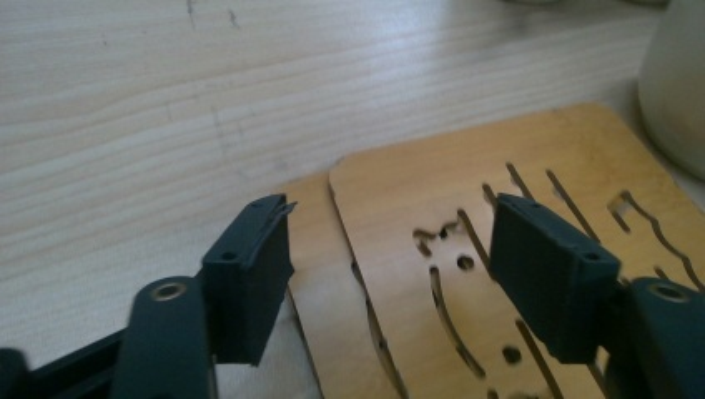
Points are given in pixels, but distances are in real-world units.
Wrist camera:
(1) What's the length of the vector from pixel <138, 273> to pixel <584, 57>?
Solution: 25.1 cm
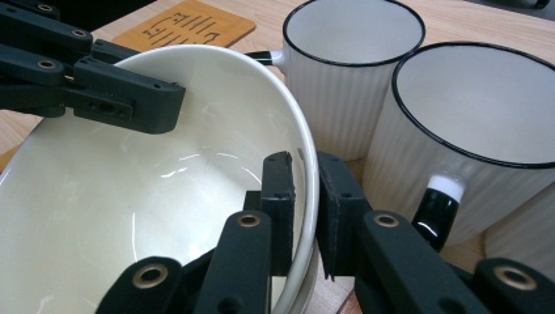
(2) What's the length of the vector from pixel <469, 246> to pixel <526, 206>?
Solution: 5.3 cm
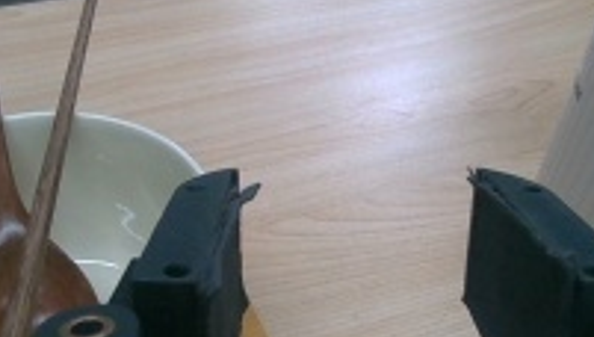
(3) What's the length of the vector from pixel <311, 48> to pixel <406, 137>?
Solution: 9.5 cm
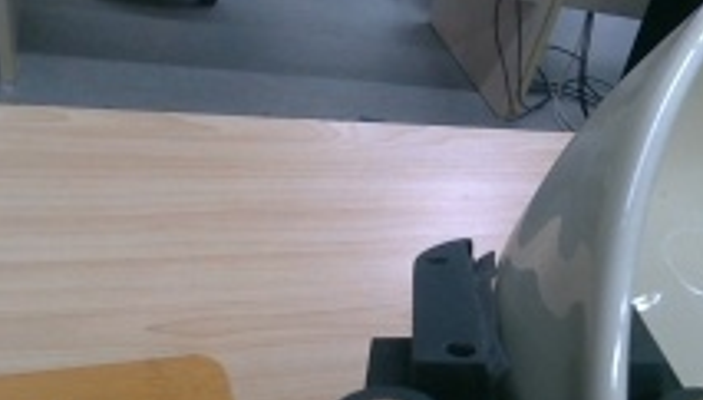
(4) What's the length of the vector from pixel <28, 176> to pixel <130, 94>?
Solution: 123.7 cm
